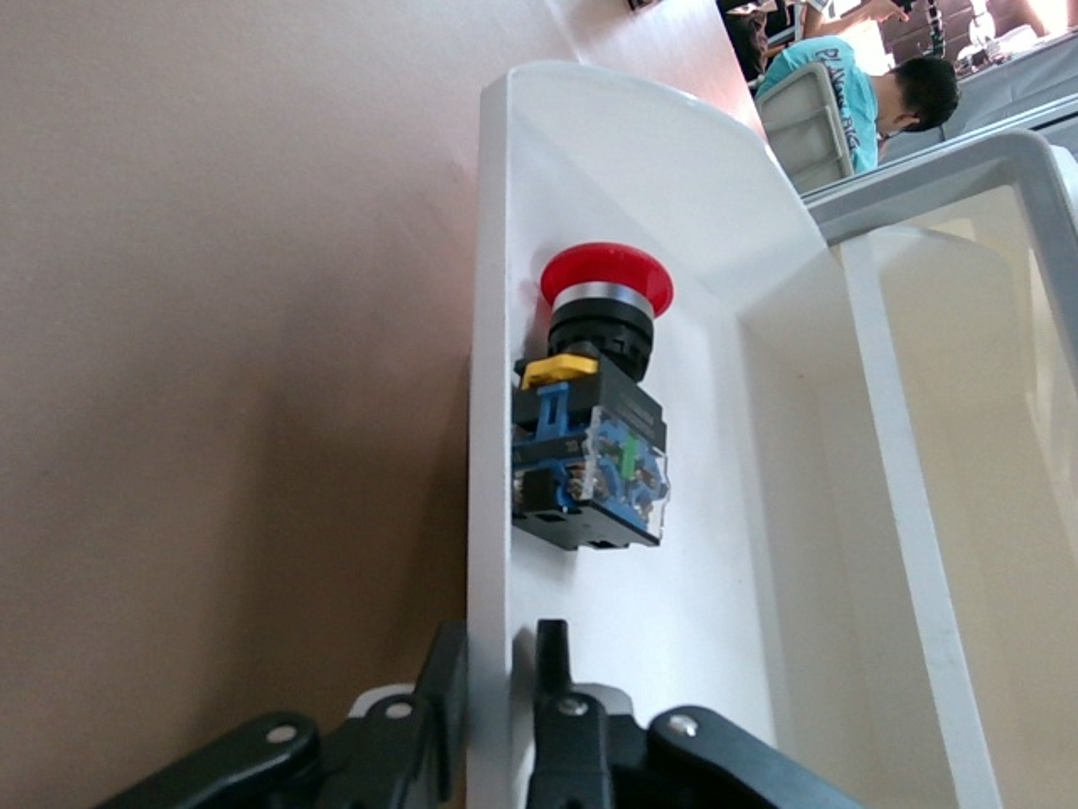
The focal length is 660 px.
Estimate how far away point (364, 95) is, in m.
0.368
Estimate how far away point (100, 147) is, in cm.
24.3
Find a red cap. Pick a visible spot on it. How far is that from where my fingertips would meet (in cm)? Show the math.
Where the fingertips would meet: pixel (503, 659), depth: about 16.4 cm
Red cap: pixel (612, 262), depth: about 20.9 cm
Ahead = object depth - fingertip depth = 20.9 - 16.4 = 4.5 cm
Right of the fingertips: about 3.2 cm
Down from the fingertips: about -11.0 cm
Straight-line distance = sqrt(ahead^2 + right^2 + down^2) = sqrt(4.5^2 + 3.2^2 + (-11.0)^2) = 12.3 cm
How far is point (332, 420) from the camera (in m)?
0.303
